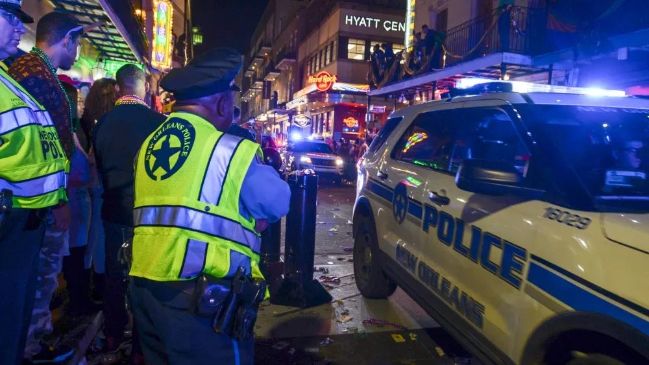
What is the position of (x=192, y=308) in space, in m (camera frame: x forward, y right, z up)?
(1.66, -0.47, -0.45)

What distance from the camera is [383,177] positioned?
15.1 feet

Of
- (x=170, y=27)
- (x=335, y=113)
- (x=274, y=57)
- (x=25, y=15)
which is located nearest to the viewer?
(x=25, y=15)

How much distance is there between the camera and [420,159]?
4102 millimetres

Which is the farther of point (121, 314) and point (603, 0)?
point (603, 0)

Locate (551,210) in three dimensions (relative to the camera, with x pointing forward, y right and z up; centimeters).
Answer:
(234, 115, -14)

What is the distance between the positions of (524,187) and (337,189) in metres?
13.5

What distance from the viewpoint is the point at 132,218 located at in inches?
124

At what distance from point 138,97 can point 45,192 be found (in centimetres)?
150

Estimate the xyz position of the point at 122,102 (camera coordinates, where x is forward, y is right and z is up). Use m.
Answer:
(3.31, -1.44, 0.57)

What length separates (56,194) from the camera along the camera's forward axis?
2.15 meters

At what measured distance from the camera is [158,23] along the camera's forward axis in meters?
20.1

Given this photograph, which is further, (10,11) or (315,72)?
(315,72)

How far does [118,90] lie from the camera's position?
3764 millimetres

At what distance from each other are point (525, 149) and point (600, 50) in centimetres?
906

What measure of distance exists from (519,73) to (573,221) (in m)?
13.6

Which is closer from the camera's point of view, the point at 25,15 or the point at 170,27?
the point at 25,15

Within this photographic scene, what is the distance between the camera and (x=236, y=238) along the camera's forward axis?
1719mm

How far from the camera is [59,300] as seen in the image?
164 inches

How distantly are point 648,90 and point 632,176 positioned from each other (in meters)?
8.95

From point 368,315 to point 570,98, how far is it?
8.70 ft

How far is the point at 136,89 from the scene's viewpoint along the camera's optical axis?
339 centimetres

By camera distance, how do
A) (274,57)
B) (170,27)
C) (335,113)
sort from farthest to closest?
(274,57)
(335,113)
(170,27)
